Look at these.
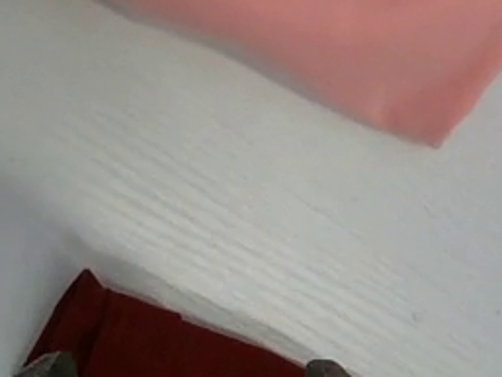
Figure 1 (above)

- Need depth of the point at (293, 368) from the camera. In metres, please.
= 0.249
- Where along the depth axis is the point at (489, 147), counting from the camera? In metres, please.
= 0.270
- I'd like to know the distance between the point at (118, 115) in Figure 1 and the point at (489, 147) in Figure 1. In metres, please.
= 0.127
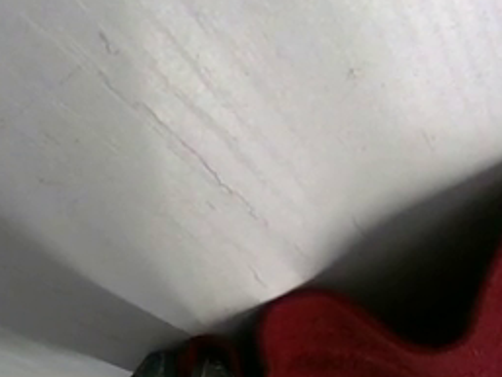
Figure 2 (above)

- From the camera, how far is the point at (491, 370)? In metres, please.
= 0.159
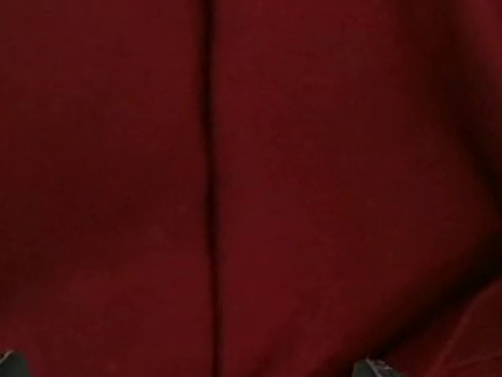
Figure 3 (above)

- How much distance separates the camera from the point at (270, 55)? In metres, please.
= 0.194
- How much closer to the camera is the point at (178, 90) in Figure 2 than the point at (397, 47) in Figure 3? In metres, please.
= 0.112
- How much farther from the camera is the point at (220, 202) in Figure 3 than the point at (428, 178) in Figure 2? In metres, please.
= 0.080
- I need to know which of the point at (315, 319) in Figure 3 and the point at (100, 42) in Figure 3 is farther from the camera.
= point at (315, 319) in Figure 3
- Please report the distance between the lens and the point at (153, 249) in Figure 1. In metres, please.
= 0.236
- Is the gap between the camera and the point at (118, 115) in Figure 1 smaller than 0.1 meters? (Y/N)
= N
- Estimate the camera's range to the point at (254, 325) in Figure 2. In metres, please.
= 0.144
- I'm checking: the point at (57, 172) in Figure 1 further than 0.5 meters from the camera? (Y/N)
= N
